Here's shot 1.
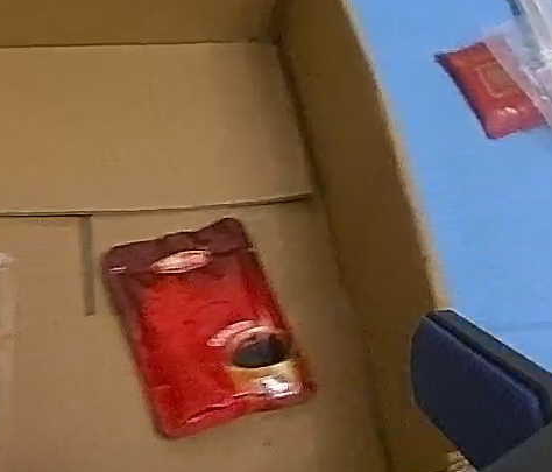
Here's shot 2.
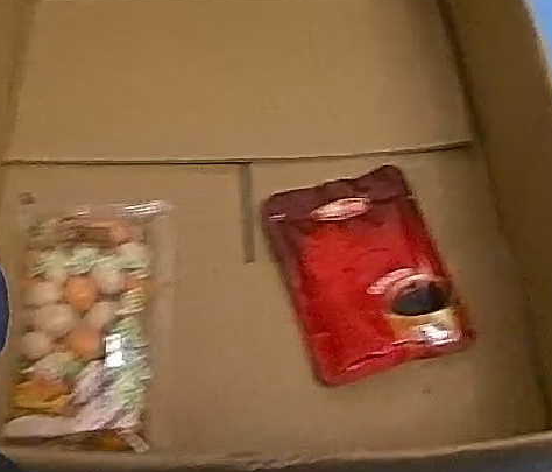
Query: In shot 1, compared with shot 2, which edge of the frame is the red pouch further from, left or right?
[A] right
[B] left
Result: A
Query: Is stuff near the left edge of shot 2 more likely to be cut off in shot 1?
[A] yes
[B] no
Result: A
